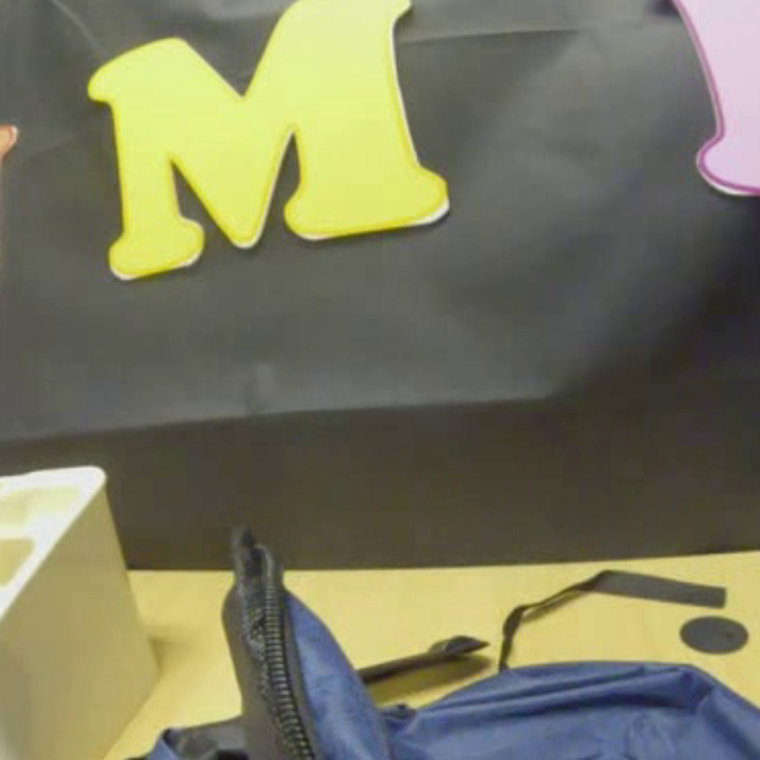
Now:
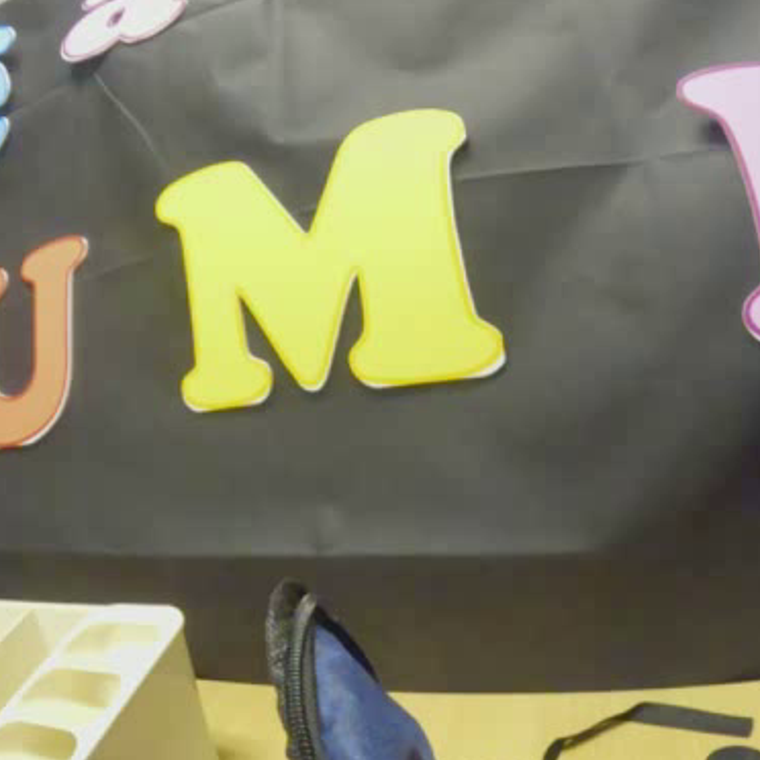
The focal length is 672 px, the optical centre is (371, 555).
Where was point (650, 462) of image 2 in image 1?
[604, 309]
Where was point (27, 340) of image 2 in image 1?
out of view
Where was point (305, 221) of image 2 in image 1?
[241, 86]
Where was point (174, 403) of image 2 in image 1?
[101, 273]
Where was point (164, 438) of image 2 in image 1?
[91, 311]
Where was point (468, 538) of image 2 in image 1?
[412, 392]
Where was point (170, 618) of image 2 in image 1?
[90, 477]
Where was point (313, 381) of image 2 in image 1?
[247, 237]
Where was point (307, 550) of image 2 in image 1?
[241, 411]
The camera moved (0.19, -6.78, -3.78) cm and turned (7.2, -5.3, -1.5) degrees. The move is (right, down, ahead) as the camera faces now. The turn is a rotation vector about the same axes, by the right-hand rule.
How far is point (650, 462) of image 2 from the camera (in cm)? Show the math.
Same point in image 1: (604, 309)
Lens distortion: too large to triangulate
Depth by eye ~ 52.5 cm
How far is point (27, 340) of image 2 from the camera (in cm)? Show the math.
Same point in image 1: out of view, so can't triangulate
Depth by eye ~ 76.8 cm
